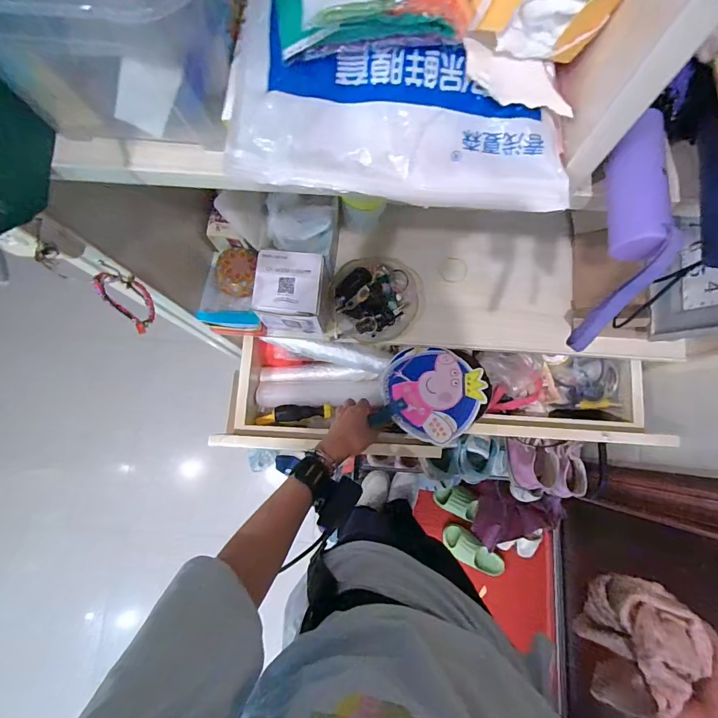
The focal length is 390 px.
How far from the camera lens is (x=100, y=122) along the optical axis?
278mm

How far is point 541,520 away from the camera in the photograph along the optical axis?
1.278 m

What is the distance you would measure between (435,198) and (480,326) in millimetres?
489

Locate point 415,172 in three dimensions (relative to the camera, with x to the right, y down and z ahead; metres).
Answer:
(0.034, -0.114, 0.239)

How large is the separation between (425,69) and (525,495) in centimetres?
113.3

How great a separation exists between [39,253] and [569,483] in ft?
3.541

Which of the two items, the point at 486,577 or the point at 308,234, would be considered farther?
the point at 486,577

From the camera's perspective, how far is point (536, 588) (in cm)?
153.3

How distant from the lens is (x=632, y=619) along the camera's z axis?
1.246ft

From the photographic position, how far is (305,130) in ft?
0.757

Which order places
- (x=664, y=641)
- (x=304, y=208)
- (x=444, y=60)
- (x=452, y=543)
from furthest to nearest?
(x=452, y=543) > (x=304, y=208) > (x=664, y=641) > (x=444, y=60)

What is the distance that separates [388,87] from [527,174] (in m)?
0.100

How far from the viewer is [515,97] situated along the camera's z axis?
23.1cm

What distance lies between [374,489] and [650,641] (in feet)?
3.230

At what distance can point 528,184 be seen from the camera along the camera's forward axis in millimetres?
248

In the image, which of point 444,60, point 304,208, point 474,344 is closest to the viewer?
point 444,60

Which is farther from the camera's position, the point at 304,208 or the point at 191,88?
the point at 304,208

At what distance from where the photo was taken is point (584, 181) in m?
0.280

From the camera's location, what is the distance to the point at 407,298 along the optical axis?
66.0 centimetres

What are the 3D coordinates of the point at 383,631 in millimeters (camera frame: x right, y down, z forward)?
(22, 254, 365)

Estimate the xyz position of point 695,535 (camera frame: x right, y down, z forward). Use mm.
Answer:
(618, 324, 719)

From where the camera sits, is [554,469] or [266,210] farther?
[554,469]

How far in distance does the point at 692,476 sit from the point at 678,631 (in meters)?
0.490
